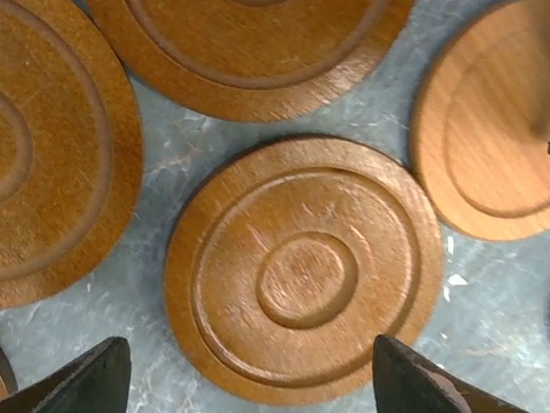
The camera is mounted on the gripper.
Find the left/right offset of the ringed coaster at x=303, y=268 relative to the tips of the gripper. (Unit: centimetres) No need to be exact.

Right by 2 cm.

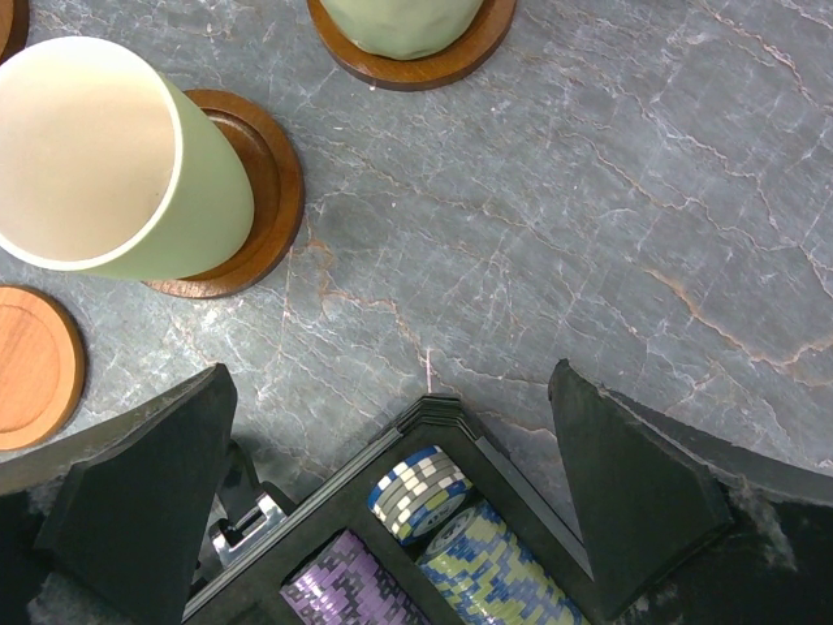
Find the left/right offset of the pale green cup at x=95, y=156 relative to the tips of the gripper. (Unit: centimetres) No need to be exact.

Left by 13 cm.

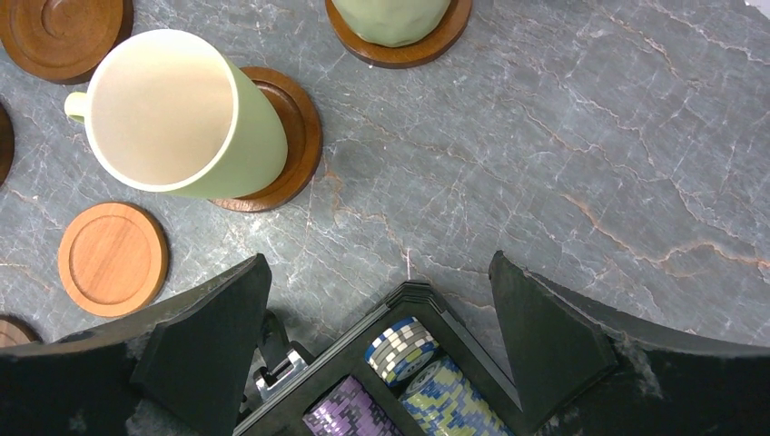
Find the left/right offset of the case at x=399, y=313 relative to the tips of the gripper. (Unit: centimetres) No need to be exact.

Right by 1 cm.

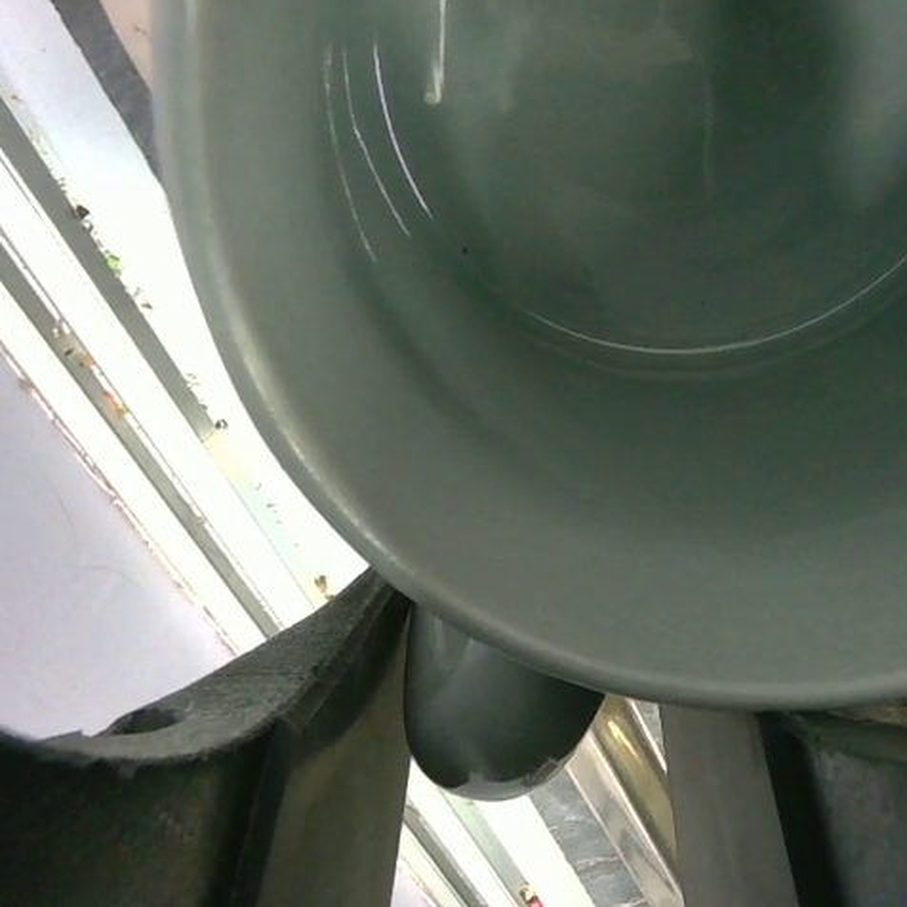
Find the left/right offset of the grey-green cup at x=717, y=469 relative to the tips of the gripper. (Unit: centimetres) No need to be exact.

Right by 2 cm.

